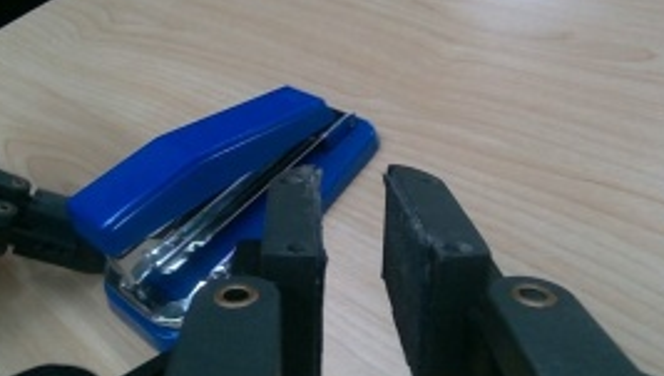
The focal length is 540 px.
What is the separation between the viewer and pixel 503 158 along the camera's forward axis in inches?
9.53

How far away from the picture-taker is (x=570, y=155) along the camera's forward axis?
23.7 cm

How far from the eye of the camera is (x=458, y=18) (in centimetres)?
32.4

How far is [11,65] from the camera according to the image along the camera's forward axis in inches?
14.43

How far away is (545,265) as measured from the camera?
20.2 centimetres

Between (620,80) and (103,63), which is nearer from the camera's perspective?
(620,80)

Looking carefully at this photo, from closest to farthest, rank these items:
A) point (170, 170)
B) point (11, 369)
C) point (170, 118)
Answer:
point (170, 170)
point (11, 369)
point (170, 118)

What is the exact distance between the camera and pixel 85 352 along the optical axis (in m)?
0.203

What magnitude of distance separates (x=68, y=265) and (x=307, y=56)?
17.9 cm

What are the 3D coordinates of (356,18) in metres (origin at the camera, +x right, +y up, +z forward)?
(0.015, 0.107, 0.341)

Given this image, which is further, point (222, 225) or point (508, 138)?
point (508, 138)

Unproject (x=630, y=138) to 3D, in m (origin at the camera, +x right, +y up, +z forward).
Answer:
(0.130, 0.022, 0.240)

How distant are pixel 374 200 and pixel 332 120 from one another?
4.0 cm

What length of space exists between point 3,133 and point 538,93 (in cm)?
29.9

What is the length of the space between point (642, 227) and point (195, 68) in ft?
0.821

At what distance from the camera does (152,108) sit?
1.004ft

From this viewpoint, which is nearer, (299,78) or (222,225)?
(222,225)

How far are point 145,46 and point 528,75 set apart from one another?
0.241 m

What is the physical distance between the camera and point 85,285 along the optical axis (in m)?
0.226

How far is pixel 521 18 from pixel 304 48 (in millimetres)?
126

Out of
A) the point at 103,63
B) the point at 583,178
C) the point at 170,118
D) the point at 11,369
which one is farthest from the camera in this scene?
the point at 103,63

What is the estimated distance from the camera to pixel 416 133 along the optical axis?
0.261 metres

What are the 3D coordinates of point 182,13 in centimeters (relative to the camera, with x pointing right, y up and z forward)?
(-10.7, 12.4, 38.0)
